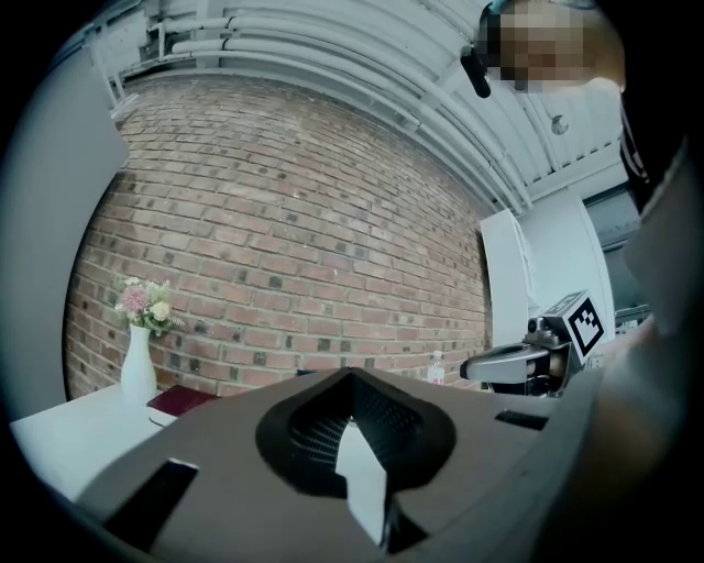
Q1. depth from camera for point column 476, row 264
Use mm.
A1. 1078 mm.

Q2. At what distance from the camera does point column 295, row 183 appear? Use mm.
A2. 592 mm.

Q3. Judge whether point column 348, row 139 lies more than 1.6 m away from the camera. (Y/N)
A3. N.

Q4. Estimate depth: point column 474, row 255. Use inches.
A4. 42.9 in.

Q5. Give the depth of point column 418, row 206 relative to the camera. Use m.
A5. 0.892 m.

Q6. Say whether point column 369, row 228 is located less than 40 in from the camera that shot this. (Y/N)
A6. Y.

